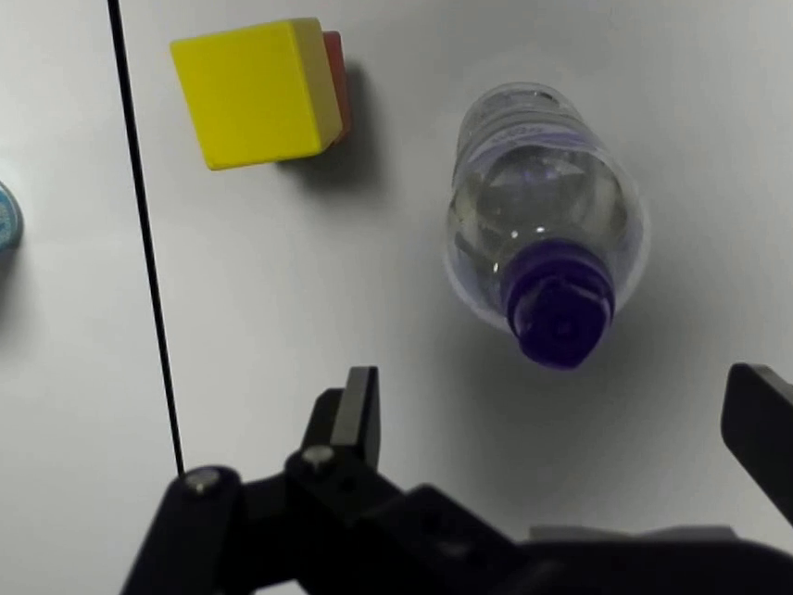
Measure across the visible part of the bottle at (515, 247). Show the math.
Actual size ~ 7.2 cm
Edges: (467, 304), (601, 146)
Size in the image = sqrt((601 - 467)**2 + (304 - 146)**2) = 207 px
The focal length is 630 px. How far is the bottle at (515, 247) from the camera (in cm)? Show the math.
Distance from the camera = focal length * actual size / size in the image = 630 * 7.2 / 207 = 21.9 cm
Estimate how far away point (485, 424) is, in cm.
48.8
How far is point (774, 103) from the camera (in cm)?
37.3
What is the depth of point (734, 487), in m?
0.496
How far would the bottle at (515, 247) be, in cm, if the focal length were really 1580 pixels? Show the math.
Distance from the camera = focal length * actual size / size in the image = 1580 * 7.2 / 207 = 55.0 cm
